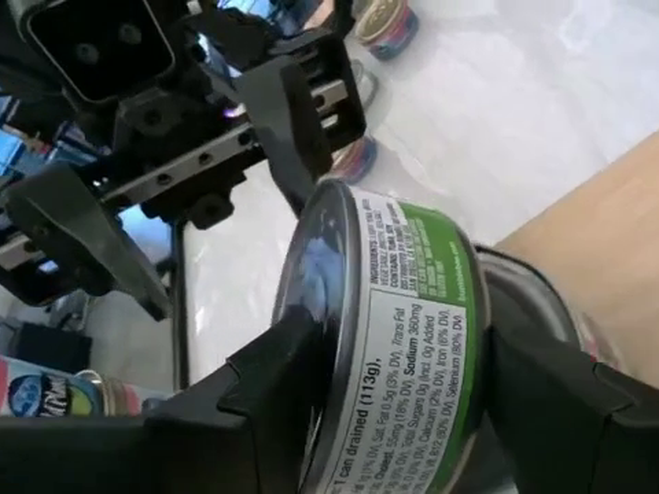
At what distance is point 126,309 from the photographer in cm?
328.2

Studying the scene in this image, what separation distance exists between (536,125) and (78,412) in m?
0.411

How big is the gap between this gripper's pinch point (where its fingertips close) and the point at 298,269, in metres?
0.032

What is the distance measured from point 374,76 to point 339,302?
23.74 inches

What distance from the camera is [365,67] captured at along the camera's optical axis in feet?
2.155

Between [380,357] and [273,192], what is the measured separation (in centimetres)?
63.7

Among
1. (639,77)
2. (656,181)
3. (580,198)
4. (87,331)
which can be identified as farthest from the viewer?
(87,331)

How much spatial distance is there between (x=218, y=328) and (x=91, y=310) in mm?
3687

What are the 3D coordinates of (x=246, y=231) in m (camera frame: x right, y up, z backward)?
(-0.132, 0.025, -0.720)

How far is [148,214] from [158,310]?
3.18 inches

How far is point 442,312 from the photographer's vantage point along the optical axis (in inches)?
3.48

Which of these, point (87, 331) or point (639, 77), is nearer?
point (639, 77)

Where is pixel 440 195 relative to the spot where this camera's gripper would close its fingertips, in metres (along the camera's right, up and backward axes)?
(0.099, 0.074, -0.349)

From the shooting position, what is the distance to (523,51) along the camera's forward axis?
1.477ft

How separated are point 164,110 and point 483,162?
0.324 meters

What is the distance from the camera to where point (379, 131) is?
573 mm

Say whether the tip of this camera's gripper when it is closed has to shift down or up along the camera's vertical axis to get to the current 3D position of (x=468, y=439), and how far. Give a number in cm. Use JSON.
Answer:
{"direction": "down", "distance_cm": 1.9}

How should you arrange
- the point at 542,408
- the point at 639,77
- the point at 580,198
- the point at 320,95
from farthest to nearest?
the point at 639,77, the point at 320,95, the point at 580,198, the point at 542,408

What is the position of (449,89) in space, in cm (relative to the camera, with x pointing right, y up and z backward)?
(14.0, 18.2, -50.9)

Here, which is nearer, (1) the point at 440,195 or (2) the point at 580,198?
(2) the point at 580,198

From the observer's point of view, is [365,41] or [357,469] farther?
[365,41]

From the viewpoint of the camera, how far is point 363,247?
0.296 ft

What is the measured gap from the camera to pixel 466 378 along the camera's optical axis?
87 millimetres

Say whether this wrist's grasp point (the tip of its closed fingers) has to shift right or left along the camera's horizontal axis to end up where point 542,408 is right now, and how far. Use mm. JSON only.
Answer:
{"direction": "right", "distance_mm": 19}

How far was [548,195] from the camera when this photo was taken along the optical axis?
36.8cm

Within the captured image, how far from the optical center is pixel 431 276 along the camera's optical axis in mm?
91

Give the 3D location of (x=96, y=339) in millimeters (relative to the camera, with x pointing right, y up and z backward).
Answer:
(-1789, -715, -3492)
